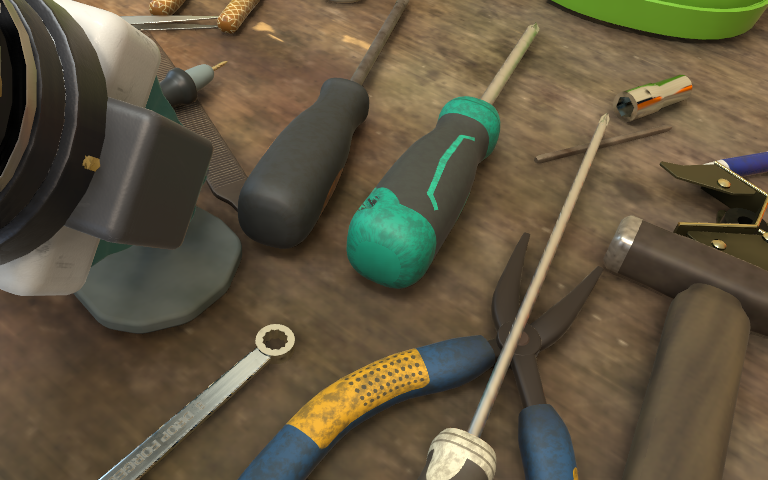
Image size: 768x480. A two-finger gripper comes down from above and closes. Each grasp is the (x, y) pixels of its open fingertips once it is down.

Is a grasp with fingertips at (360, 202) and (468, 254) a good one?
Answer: Yes

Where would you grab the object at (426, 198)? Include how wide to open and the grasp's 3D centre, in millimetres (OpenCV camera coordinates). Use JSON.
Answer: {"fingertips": [[375, 177], [489, 222]], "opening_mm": 54, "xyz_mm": [20, -17, 308]}

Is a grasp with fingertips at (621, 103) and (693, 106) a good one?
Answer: No

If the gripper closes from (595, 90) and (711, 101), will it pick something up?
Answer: Yes

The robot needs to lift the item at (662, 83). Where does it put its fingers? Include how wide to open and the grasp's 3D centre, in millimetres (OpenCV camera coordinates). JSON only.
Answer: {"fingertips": [[607, 113], [698, 100]], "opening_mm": 60, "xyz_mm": [145, -71, 385]}

